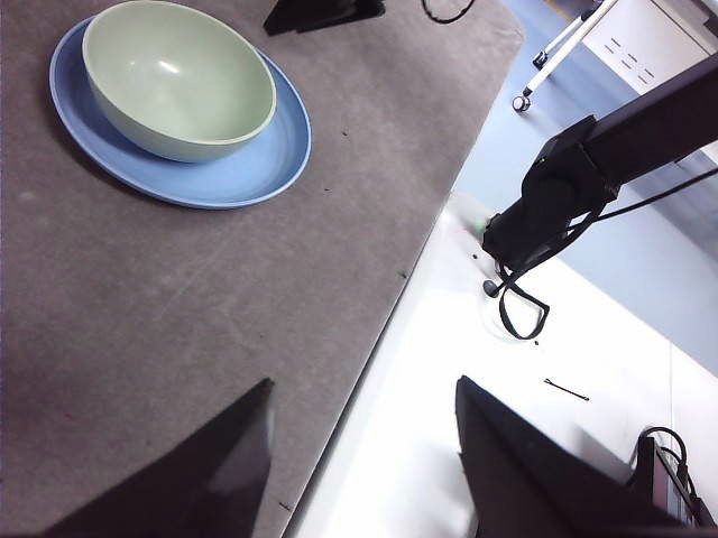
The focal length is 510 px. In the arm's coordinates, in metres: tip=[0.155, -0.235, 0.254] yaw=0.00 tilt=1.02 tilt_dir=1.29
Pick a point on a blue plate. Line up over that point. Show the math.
Blue plate: pixel (250, 176)
Where the gripper would land: (203, 529)
Gap right in the image ≈ -0.011 m (as if seen from straight overhead; perspective puts the point's pixel right of the landing spot)
Gap up in the image ≈ 0.269 m
Image right, in the arm's axes = (cos(yaw), sin(yaw)) = (cos(0.00), sin(0.00)) = (1.000, 0.000)
Image up, in the arm's axes = (-sin(yaw), cos(yaw)) = (0.000, 1.000)
Move = gap right · image right + gap up · image up = -0.011 · (1.000, 0.000) + 0.269 · (0.000, 1.000) = (-0.011, 0.269) m
Target = tip + move = (0.155, -0.235) + (-0.011, 0.269) = (0.144, 0.034) m
Length of the move = √((-0.011)² + 0.269²) = 0.269 m
Lined up before the move (within 0.02 m)? 0.269 ≥ 0.02, so no
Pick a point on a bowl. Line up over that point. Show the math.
Bowl: pixel (177, 81)
Where the gripper would land: (203, 529)
Gap right in the image ≈ -0.087 m
Gap up in the image ≈ 0.342 m
Image right, in the arm's axes = (cos(yaw), sin(yaw)) = (cos(0.00), sin(0.00)) = (1.000, 0.000)
Image up, in the arm's axes = (-sin(yaw), cos(yaw)) = (0.000, 1.000)
Move = gap right · image right + gap up · image up = -0.087 · (1.000, 0.000) + 0.342 · (0.000, 1.000) = (-0.087, 0.342) m
Target = tip + move = (0.155, -0.235) + (-0.087, 0.342) = (0.068, 0.107) m
Length of the move = √((-0.087)² + 0.342²) = 0.353 m
Lined up before the move (within 0.02 m)? 0.353 ≥ 0.02, so no
